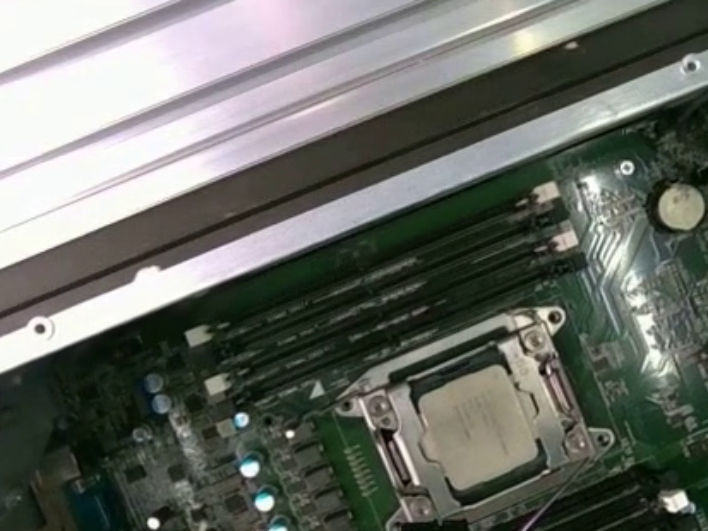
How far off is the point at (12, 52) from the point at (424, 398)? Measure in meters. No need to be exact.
0.23 meters
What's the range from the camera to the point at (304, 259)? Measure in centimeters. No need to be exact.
28 centimeters
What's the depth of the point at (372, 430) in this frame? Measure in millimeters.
276 millimeters
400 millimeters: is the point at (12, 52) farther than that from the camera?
No
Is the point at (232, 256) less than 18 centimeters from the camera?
Yes
